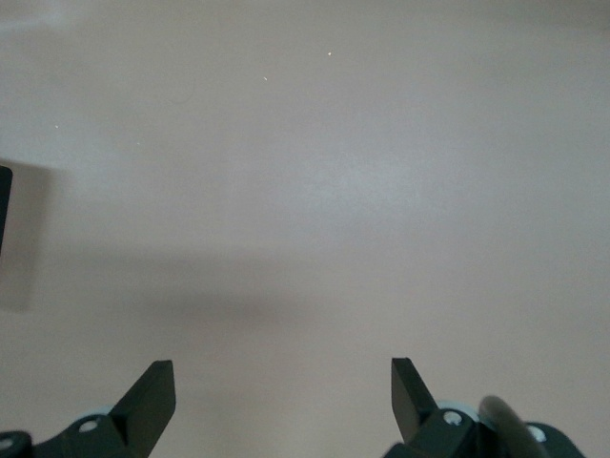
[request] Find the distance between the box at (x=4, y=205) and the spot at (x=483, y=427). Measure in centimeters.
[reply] 77.8
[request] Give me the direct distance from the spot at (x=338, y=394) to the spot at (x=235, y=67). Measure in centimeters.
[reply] 59.6
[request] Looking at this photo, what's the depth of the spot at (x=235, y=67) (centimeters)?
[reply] 62.4
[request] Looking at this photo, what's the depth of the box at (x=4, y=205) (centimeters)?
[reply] 62.8
